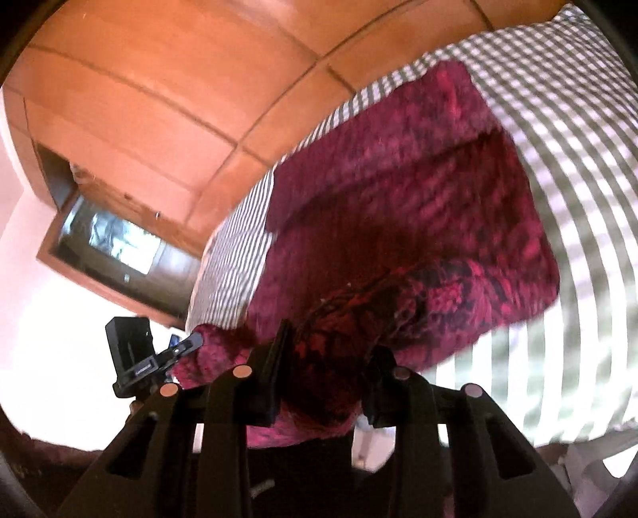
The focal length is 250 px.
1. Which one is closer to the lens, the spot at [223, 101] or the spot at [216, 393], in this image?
The spot at [216, 393].
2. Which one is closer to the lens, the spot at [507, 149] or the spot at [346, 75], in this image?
The spot at [507, 149].
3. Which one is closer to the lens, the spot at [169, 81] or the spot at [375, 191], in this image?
The spot at [375, 191].
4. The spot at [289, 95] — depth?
51.8 cm.
